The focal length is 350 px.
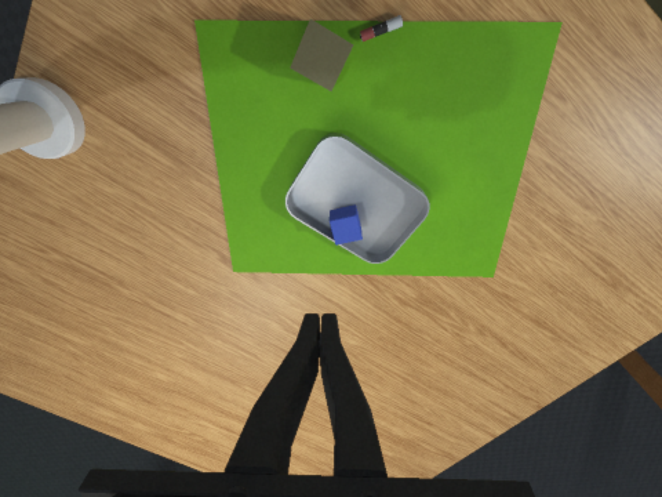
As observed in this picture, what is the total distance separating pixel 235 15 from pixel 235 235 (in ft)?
0.861

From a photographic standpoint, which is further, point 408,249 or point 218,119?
point 408,249

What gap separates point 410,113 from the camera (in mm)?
415

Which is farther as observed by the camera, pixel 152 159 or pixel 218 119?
pixel 152 159

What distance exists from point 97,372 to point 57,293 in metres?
0.176

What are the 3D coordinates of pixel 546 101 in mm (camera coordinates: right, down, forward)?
(249, -169, 406)

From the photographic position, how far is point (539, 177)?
1.471 ft

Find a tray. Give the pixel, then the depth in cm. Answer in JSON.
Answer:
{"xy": [363, 188], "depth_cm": 45.7}

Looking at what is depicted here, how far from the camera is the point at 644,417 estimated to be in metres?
1.726

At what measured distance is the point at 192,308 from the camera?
1.864 ft

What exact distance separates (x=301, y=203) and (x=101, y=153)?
0.262 m

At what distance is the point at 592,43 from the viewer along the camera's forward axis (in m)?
0.377

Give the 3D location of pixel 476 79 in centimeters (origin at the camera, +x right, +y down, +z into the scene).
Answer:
(16.4, -18.9, 39.5)

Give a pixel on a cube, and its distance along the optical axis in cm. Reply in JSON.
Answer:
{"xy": [345, 224], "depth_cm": 44.3}

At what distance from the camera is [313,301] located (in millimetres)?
554

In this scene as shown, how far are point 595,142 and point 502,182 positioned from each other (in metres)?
0.112

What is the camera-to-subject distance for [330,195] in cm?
46.3

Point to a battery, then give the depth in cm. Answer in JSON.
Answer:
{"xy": [381, 28], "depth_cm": 36.6}

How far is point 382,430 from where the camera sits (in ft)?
2.304
